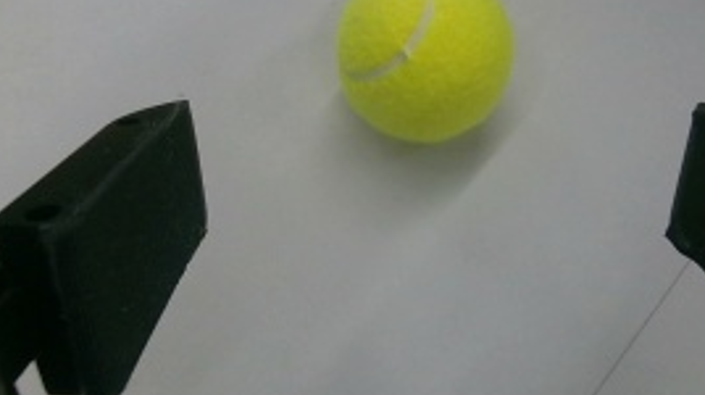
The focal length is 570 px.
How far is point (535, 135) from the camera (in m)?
0.240
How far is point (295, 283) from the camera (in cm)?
20.5
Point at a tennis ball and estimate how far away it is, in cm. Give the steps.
Position in the image: (424, 35)
Edge pixels: (338, 51), (511, 51)
Size in the image = 511 - 338 = 173 px
Real size: about 6.0 cm
Distance = focal length * real size / size in the image = 570 * 6.0 / 173 = 19.8 cm
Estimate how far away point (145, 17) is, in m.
0.251
